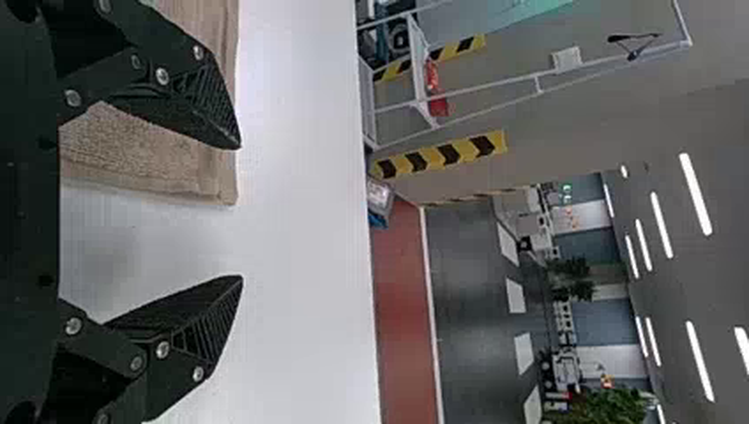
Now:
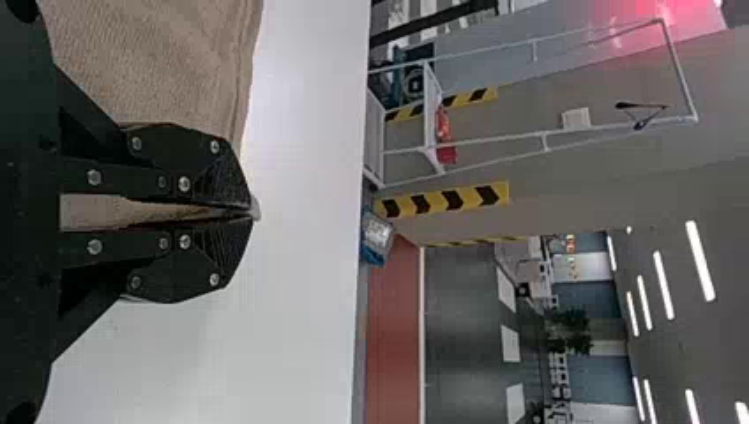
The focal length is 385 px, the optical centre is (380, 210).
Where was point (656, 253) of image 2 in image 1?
[652, 195]
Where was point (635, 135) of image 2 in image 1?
[628, 66]
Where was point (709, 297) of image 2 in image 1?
[707, 232]
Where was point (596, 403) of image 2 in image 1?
[600, 345]
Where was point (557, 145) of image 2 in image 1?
[550, 86]
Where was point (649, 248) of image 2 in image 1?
[645, 190]
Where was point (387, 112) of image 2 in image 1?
[375, 71]
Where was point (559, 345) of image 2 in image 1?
[562, 294]
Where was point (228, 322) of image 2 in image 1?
[244, 230]
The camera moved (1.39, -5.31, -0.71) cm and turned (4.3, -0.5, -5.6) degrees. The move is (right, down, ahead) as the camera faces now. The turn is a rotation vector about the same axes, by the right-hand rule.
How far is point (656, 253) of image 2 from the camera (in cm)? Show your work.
In image 1: (652, 195)
Lens distortion: small
With the camera's turn undone = (652, 195) rotated by (-4.3, 0.5, 5.6) degrees = (657, 251)
Disparity in y = 251 - 253 = -2 px, too small to triangulate
Estimated depth ~ 734.1 cm
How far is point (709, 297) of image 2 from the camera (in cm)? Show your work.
In image 1: (707, 232)
Lens distortion: small
With the camera's turn undone = (707, 232) rotated by (-4.3, 0.5, 5.6) degrees = (711, 294)
Disparity in y = 294 - 297 = -3 px, too small to triangulate
Estimated depth ~ 495.3 cm
